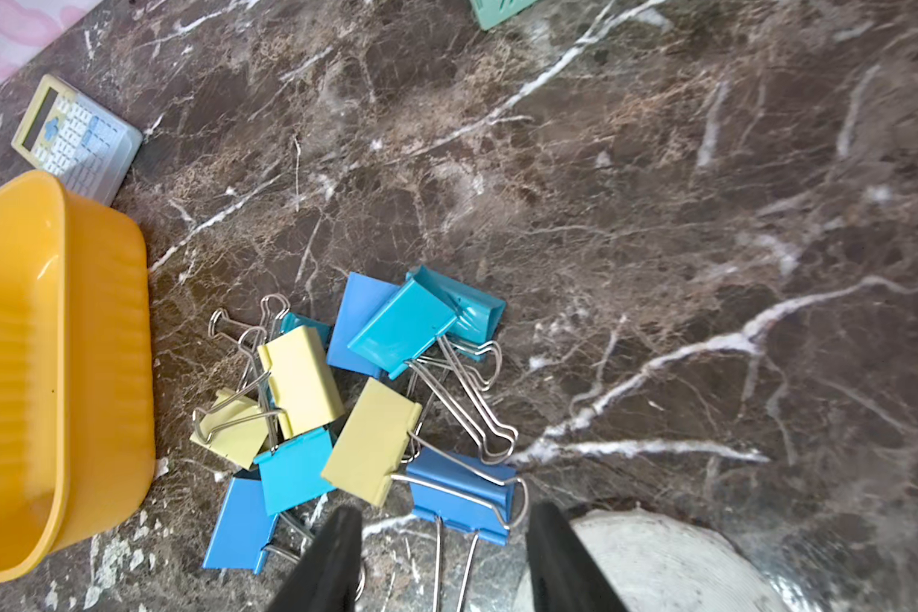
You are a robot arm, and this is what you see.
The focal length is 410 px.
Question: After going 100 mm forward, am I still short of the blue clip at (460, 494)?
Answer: nope

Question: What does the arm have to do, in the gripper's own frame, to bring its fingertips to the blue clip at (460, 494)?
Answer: 9 mm to the right; 72 mm down; 68 mm forward

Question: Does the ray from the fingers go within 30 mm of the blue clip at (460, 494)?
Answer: nope

